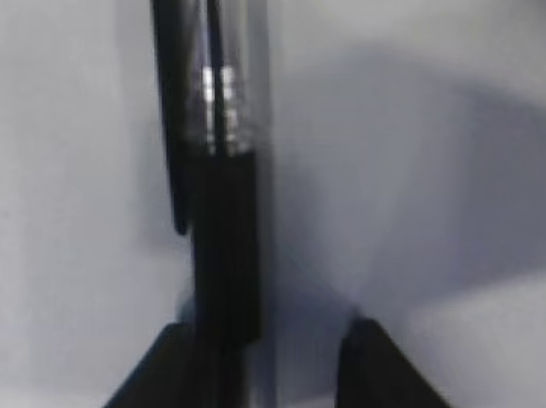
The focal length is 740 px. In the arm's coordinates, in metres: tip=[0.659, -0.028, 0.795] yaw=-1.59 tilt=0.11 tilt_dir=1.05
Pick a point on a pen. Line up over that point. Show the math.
Pen: at (226, 203)
Where the gripper would land: (264, 344)
Offset right in the image ≈ -0.006 m
Offset up in the image ≈ 0.028 m
Image right, in the arm's axes = (cos(yaw), sin(yaw)) = (cos(-1.59), sin(-1.59)) = (-0.019, -1.000)
Image up, in the arm's axes = (-sin(yaw), cos(yaw)) = (1.000, -0.019)
Move = offset right · image right + offset up · image up = -0.006 · (-0.019, -1.000) + 0.028 · (1.000, -0.019) = (0.028, 0.005) m
Target = tip + move = (0.659, -0.028) + (0.028, 0.005) = (0.687, -0.023) m
Distance to move = √(0.028² + 0.005²) = 0.028 m
Lined up before the move (within 0.02 m)? 0.028 ≥ 0.02, so no
